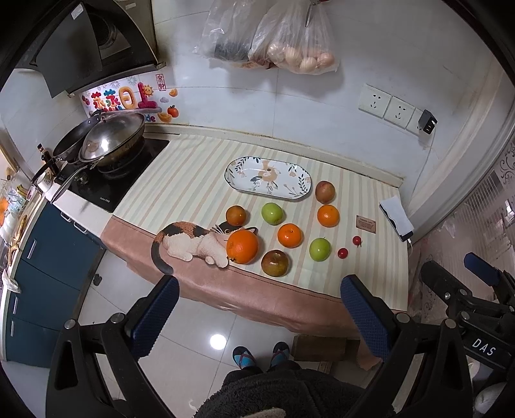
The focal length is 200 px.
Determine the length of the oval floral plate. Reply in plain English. In real life, the oval floral plate is about 27.8 centimetres long.
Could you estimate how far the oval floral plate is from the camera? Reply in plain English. The oval floral plate is at a depth of 63.9 centimetres.
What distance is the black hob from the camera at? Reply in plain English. From the lens, the black hob is about 60.1 centimetres away.
